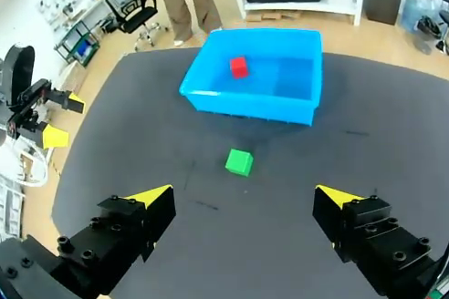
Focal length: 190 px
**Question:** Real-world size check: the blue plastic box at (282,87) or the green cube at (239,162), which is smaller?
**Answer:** green cube

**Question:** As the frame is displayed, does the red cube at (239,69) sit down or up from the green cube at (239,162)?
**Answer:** up

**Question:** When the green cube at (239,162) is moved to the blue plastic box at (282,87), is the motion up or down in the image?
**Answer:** up

